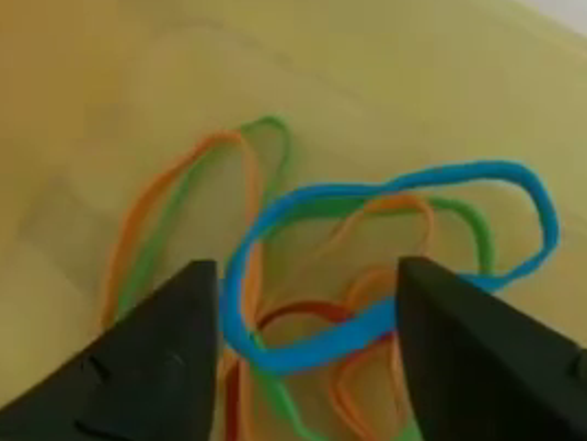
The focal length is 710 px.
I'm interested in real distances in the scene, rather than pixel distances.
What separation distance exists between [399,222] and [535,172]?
3.5cm

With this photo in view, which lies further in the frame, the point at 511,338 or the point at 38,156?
the point at 38,156

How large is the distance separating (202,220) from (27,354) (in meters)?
0.054

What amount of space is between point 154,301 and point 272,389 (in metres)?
0.081

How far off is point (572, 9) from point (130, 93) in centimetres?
11.4

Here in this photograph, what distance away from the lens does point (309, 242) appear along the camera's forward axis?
0.171 meters

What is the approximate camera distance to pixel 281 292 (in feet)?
0.555

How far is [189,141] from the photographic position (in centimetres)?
18.0

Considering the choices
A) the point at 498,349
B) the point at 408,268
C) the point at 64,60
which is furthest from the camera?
the point at 64,60

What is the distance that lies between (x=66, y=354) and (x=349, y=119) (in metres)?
0.090

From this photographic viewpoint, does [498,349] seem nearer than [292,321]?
Yes

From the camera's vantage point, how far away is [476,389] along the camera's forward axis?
0.081m

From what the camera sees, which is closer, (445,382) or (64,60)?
(445,382)

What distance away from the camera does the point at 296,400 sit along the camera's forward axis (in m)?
0.166

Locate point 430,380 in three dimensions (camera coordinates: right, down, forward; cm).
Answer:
(1.8, 2.1, 9.5)

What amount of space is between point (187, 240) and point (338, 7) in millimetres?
71

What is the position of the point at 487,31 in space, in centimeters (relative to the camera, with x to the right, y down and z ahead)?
(4.8, -4.7, 17.9)

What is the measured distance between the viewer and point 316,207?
0.172 metres

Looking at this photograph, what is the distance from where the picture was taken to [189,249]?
0.176 m

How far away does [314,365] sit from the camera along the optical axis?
156mm

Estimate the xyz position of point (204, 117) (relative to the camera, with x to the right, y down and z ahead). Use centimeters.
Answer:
(-2.3, -2.6, 18.1)

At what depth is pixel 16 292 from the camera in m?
0.178

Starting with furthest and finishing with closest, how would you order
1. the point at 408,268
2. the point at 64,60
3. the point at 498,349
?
the point at 64,60 > the point at 408,268 > the point at 498,349
